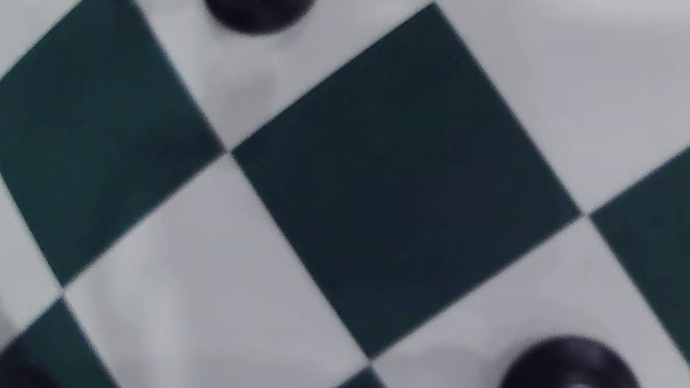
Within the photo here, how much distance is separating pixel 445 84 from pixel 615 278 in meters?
0.04

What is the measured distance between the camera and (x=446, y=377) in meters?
0.14

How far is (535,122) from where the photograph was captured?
133 millimetres

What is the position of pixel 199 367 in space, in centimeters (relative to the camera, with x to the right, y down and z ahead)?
(-2.3, 2.6, 14.4)

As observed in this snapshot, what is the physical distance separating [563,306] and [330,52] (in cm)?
5.0

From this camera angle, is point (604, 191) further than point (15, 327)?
No

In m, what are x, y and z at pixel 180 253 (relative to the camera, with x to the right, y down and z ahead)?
(-0.026, 0.009, 0.145)

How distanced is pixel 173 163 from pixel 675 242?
0.249 feet

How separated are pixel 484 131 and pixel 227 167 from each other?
39 millimetres

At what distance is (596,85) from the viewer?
13.1cm

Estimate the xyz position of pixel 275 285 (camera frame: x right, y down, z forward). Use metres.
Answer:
(-0.011, 0.013, 0.142)

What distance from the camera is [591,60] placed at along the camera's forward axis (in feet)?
0.43

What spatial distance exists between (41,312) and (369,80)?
6.7cm

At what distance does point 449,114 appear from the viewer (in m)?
0.14

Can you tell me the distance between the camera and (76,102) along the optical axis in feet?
0.49

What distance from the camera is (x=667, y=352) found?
0.13 metres

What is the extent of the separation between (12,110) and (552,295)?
3.76 inches

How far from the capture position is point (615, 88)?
13.0cm

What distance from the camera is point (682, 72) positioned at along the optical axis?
128 mm
